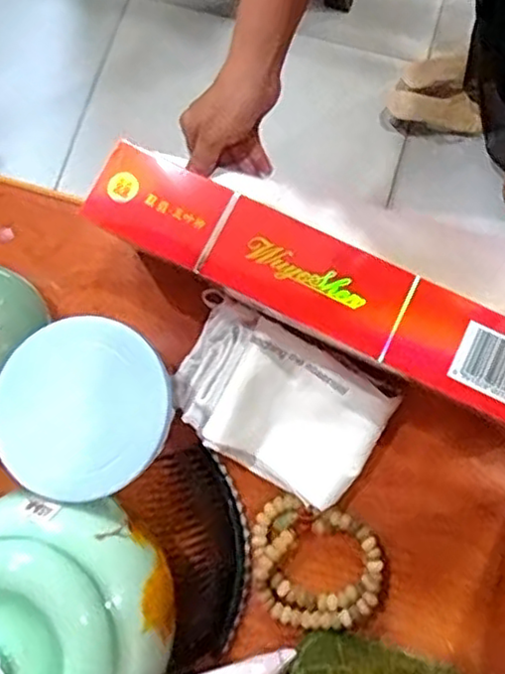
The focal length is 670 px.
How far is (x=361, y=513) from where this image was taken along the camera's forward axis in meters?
0.418

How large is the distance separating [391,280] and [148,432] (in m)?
0.150

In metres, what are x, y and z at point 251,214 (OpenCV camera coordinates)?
(-0.001, -0.065, 0.350)

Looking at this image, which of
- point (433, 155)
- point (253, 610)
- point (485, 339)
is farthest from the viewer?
point (433, 155)

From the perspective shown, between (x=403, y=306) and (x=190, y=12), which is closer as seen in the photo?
(x=403, y=306)

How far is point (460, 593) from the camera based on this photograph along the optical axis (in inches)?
15.96

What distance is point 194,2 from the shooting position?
1.193 meters

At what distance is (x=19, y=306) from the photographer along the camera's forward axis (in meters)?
0.438

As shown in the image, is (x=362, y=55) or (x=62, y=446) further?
(x=362, y=55)

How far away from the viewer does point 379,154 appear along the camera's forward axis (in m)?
1.132

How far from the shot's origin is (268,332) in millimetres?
395

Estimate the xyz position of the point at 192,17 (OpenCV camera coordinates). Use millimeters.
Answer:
(-114, -595, 1191)

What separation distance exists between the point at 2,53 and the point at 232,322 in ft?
3.486

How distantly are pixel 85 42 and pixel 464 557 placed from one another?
3.797ft

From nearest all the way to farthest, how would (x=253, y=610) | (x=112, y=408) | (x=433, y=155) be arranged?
(x=112, y=408) < (x=253, y=610) < (x=433, y=155)

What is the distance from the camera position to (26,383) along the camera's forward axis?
0.383m

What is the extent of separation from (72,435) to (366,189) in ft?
2.794

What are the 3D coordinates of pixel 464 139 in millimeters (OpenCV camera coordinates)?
(364, -337, 1086)

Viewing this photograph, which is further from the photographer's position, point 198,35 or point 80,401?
point 198,35

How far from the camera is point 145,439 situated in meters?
0.372

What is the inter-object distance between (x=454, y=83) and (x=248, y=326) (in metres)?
0.836

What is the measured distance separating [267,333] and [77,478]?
0.124 meters

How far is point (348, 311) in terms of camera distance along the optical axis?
340 mm
